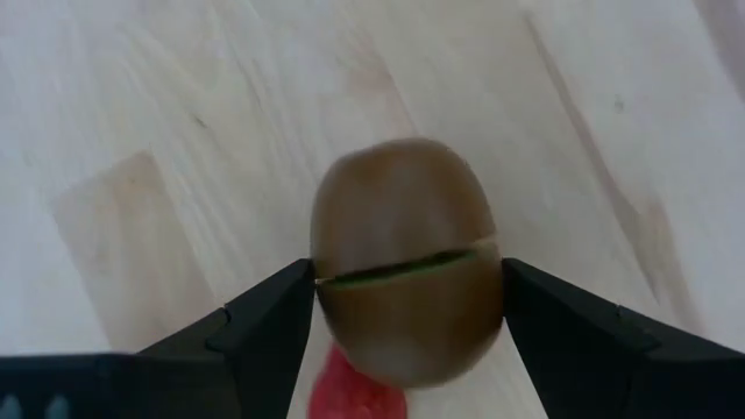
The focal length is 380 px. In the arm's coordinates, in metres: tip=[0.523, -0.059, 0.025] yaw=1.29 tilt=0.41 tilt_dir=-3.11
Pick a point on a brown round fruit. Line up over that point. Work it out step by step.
Brown round fruit: at (402, 211)
Where the gripper would land: (410, 278)
Gap right in the picture: about 0.000 m
Gap up in the picture: about 0.019 m
Picture right, in the arm's axes = (cos(yaw), sin(yaw)) = (cos(1.29), sin(1.29)) = (0.277, 0.961)
Picture up, in the arm's axes = (-sin(yaw), cos(yaw)) = (-0.961, 0.277)
Move = gap right * picture right + gap up * picture up = 0.000 * (0.277, 0.961) + 0.019 * (-0.961, 0.277) = (-0.018, 0.005) m
Target = tip + move = (0.523, -0.059) + (-0.018, 0.005) = (0.505, -0.054) m
Distance to move = sqrt((-0.018)^2 + 0.005^2) = 0.019 m
Lined up before moving (within 0.02 m)? 0.019 < 0.02, so yes
